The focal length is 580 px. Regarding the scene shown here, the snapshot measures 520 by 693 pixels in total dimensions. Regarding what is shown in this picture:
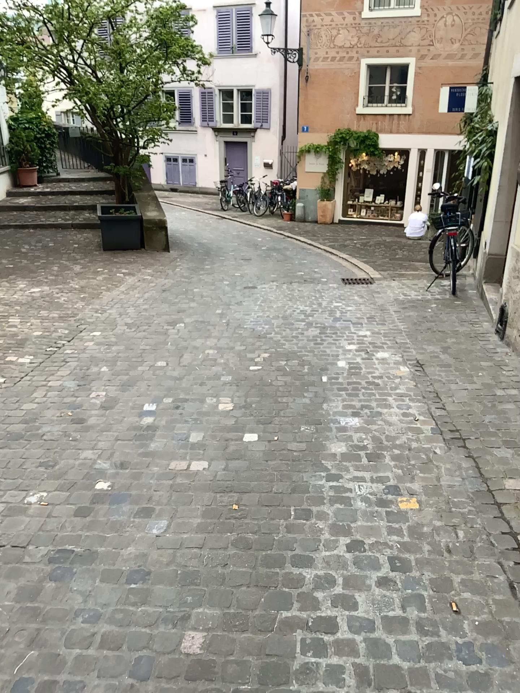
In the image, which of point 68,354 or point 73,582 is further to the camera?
point 68,354

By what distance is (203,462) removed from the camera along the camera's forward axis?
9.78ft

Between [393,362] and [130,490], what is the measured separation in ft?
7.63

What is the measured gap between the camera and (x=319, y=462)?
9.71ft

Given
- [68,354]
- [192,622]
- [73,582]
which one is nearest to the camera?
[192,622]

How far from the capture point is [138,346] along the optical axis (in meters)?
4.80

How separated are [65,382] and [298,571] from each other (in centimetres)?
251

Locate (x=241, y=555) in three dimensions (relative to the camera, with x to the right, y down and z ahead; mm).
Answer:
(-70, 852, 2281)

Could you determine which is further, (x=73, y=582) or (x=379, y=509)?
(x=379, y=509)

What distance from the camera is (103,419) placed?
3.50 metres

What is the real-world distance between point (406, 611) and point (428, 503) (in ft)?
2.24

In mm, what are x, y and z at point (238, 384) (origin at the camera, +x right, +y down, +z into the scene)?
(-142, 313, 3986)

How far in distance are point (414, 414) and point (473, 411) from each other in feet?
1.19

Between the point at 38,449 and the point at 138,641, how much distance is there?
1.56m

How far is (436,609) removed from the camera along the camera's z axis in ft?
6.53

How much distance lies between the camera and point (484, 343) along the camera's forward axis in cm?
467

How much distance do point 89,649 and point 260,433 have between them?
160 cm

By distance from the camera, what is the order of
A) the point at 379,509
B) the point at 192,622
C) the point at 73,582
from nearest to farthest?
the point at 192,622 < the point at 73,582 < the point at 379,509

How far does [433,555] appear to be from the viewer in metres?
2.25

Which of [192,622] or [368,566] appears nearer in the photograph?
[192,622]

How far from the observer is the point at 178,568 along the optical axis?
7.25 feet

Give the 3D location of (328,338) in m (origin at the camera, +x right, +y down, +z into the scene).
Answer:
(0.59, 0.00, 4.92)

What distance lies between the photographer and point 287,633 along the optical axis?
1.90m
